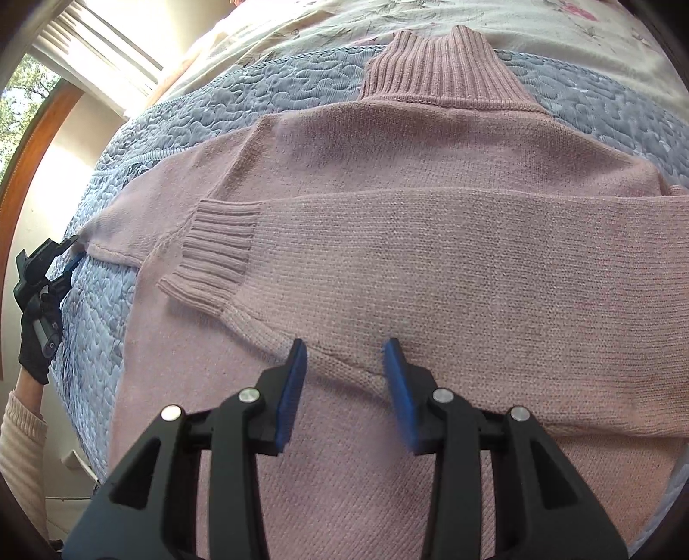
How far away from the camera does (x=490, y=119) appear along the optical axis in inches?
5.26

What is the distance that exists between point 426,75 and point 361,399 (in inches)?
9.13

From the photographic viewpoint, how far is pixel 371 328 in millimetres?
134

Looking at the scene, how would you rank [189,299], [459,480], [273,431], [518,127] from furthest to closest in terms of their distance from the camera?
[189,299] → [518,127] → [273,431] → [459,480]

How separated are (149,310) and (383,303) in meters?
0.20

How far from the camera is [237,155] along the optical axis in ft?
0.73

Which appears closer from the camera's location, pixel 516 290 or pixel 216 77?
pixel 516 290

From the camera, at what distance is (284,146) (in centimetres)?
20.2

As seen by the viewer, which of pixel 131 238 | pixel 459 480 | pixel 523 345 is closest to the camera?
pixel 459 480

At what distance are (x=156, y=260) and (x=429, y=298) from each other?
235 mm

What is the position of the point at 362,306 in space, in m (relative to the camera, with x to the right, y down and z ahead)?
(0.008, 0.012, 0.139)

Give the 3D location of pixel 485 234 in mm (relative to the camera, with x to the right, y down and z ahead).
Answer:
(74, -26, 125)

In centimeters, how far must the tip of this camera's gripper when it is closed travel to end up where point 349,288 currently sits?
3.7

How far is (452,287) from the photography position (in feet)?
0.41

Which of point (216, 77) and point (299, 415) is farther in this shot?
point (216, 77)

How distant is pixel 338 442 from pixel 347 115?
21.0 centimetres

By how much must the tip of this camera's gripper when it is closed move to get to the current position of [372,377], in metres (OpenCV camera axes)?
(0.012, 0.010, -0.004)

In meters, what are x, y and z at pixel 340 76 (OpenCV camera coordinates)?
(-0.006, -0.219, 0.217)

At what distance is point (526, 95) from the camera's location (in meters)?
0.12

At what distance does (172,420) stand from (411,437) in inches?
2.94

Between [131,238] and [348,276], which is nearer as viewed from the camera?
[348,276]

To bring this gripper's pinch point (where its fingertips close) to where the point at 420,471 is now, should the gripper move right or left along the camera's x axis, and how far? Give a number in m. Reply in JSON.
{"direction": "right", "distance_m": 0.035}

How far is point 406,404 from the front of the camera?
3.09 inches

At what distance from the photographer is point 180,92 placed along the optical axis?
34.6 cm

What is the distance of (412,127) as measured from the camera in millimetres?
155

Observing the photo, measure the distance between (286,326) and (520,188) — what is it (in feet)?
0.53

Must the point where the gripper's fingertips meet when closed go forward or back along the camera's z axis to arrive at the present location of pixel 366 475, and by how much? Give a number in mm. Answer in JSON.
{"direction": "back", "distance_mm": 21}
